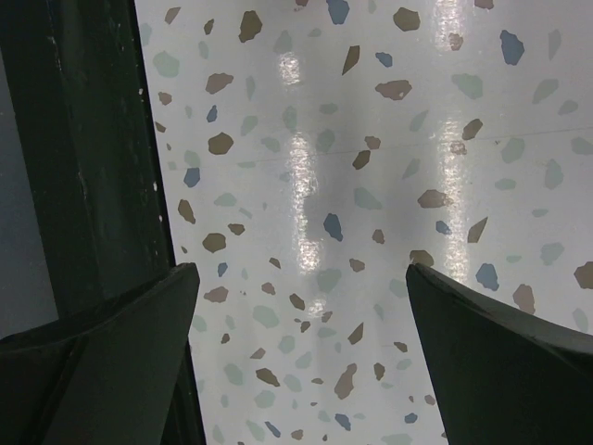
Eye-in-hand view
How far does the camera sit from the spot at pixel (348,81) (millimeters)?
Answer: about 225 mm
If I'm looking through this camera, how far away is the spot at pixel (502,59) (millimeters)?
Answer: about 205 mm
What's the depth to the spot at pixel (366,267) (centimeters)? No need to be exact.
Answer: about 25 cm
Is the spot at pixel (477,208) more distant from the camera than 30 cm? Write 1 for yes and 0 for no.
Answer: 0
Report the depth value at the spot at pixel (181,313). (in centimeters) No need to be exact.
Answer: about 13 cm
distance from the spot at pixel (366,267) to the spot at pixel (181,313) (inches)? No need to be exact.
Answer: about 6 in
